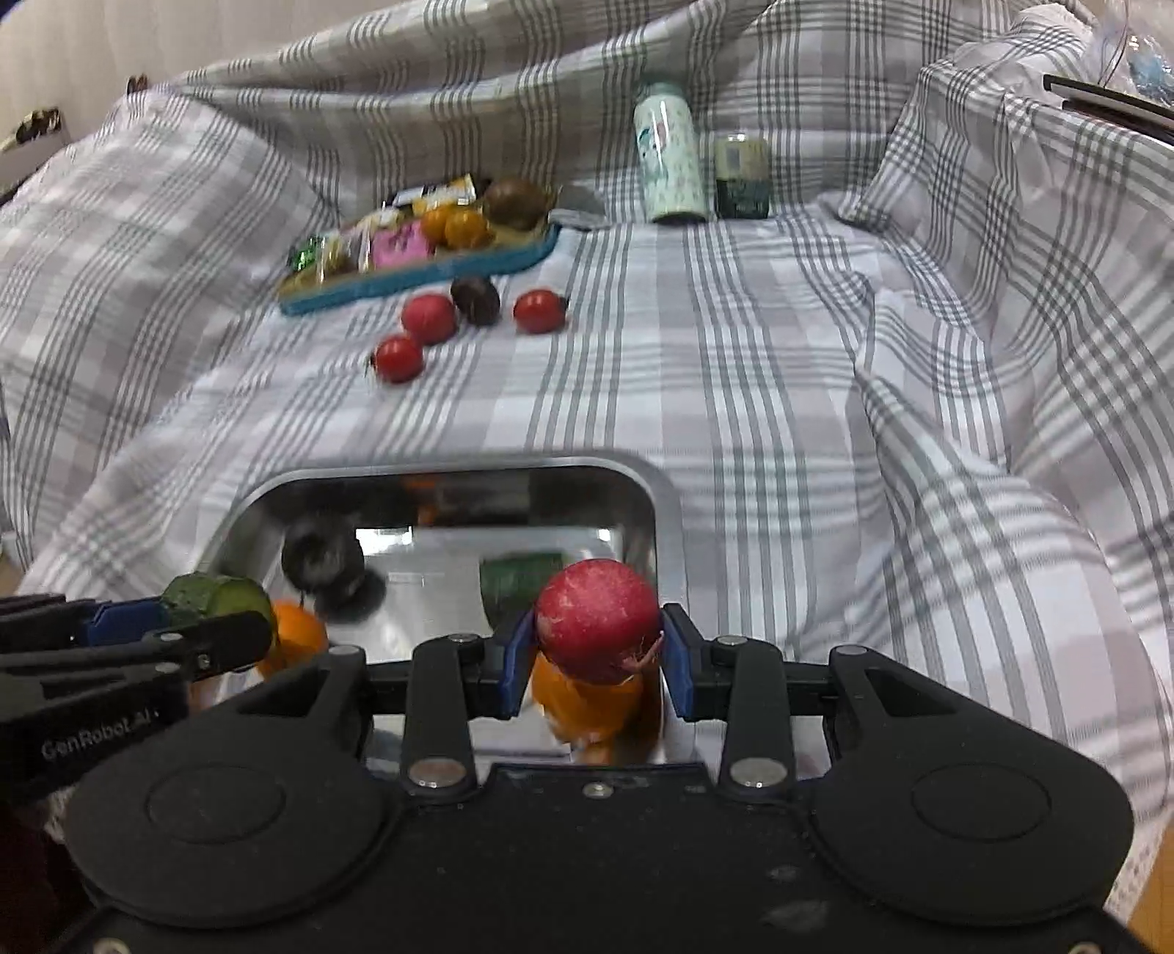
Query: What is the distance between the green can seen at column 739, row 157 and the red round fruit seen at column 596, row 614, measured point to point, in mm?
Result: roughly 515 mm
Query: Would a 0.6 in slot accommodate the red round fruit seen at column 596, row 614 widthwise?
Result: no
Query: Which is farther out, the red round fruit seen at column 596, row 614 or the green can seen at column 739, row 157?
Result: the green can
